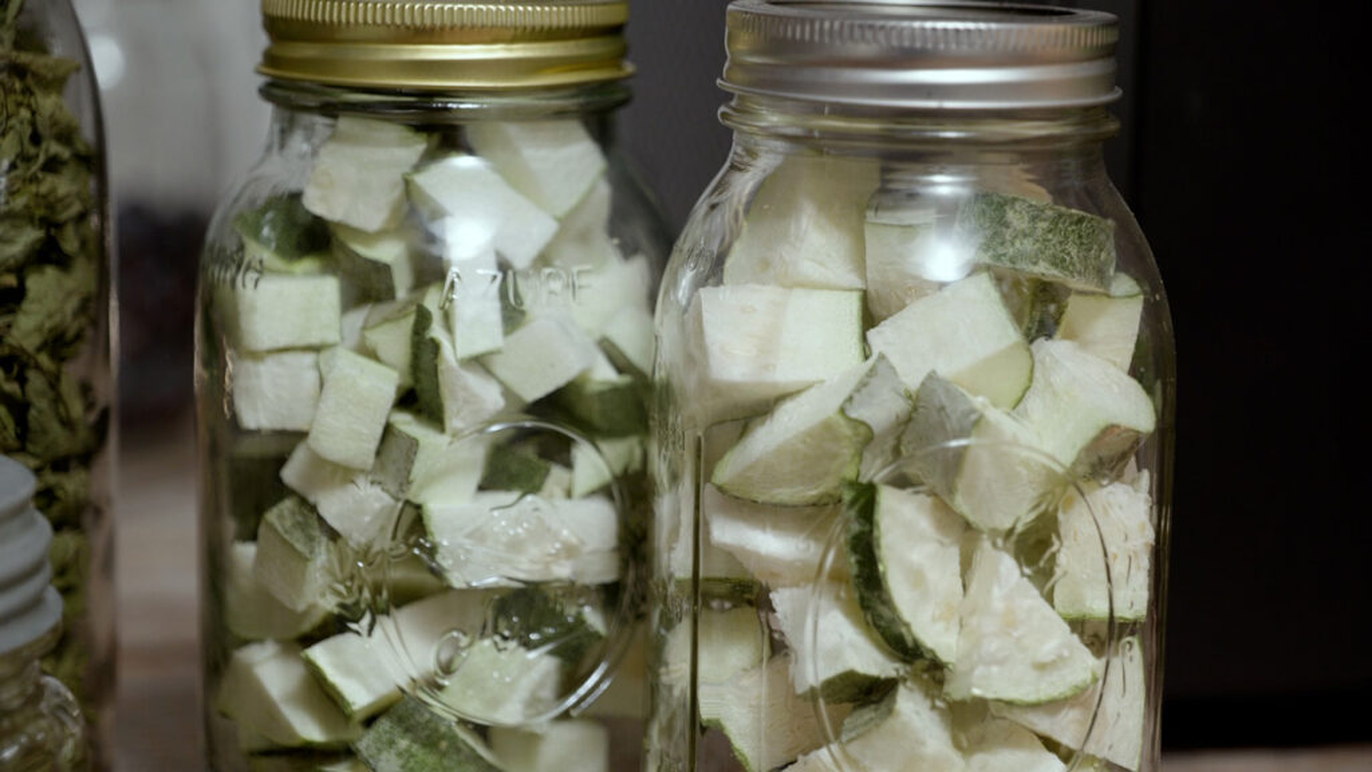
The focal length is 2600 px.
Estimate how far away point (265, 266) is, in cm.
55.5
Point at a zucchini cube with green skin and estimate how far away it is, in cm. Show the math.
Location: (817, 438)
Endpoints: (725, 492), (903, 388)
Size in the image = √((903 − 725)² + (492 − 388)²) = 206 px
Actual size ≈ 3.9 cm
Depth = focal length × actual size ÷ size in the image = 2600 × 3.9 ÷ 206 = 49.2 cm
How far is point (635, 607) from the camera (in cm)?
57.5
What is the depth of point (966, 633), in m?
0.488
